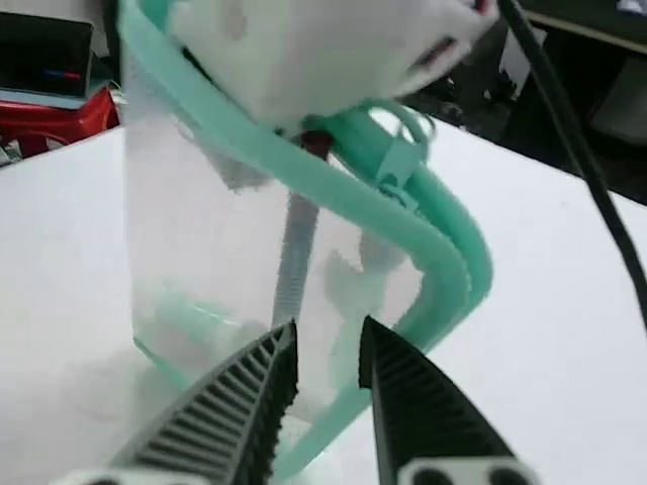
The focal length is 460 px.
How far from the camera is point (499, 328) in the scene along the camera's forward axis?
0.341m

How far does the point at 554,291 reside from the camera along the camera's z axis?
1.228 ft

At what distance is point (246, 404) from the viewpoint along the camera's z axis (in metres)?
0.095

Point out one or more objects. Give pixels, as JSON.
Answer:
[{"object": "pouch", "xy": [202, 232]}]

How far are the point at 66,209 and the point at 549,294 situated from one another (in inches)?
16.16

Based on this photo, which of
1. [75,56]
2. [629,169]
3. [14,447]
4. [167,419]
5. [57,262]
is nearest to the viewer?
[167,419]

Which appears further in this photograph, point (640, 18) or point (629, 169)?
point (629, 169)

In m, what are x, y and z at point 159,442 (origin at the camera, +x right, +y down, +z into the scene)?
(-0.030, 0.036, 0.084)

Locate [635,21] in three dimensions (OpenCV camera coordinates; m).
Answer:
(0.777, -0.557, 1.132)

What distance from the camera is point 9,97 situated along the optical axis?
40.68 inches

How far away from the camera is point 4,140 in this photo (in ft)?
3.340

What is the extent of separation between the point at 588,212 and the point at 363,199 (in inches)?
17.02

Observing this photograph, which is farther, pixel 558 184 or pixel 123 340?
pixel 558 184

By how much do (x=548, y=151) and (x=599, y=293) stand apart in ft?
4.030

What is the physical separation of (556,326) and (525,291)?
3.7 centimetres

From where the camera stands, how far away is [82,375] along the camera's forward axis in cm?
28.2

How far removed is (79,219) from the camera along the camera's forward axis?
38.7 cm

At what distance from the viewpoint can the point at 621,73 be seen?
4.445 feet
